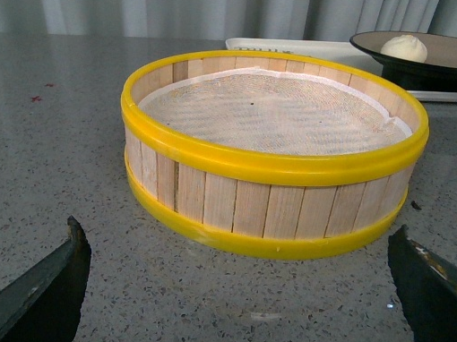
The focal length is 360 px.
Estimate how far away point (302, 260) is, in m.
0.207
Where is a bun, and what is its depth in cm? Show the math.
Location: (403, 46)
Opposite edges: (386, 42), (427, 51)
Span in pixels = √((427 − 386)² + (51 − 42)²) = 42 px
True span ≈ 5.2 cm
Distance = focal length × true span ÷ span in pixels = 360 × 5.2 ÷ 42 = 44.6 cm
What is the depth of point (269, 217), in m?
0.192
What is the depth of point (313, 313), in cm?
17.6
